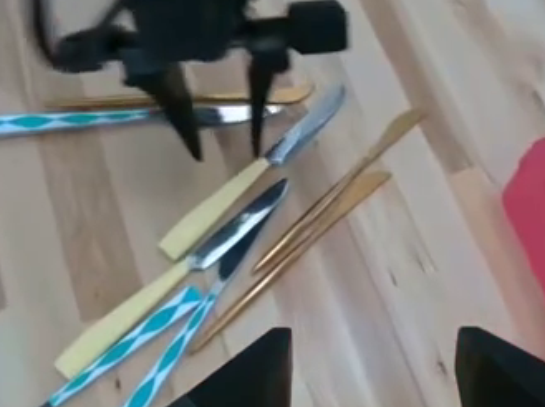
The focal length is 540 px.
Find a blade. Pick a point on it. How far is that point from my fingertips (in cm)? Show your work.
Where the fingertips would meet: at (377, 350), depth ~ 10.9 cm
Blade: at (254, 214), depth ~ 42.4 cm
Ahead = object depth - fingertip depth = 42.4 - 10.9 = 31.5 cm
Right of the fingertips ~ -6.6 cm
Down from the fingertips ~ -5.4 cm
Straight-line distance = sqrt(ahead**2 + right**2 + down**2) = sqrt(31.5**2 + (-6.6)**2 + (-5.4)**2) = 32.6 cm
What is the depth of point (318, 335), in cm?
40.3
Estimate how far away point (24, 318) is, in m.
0.373
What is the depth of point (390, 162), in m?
0.464
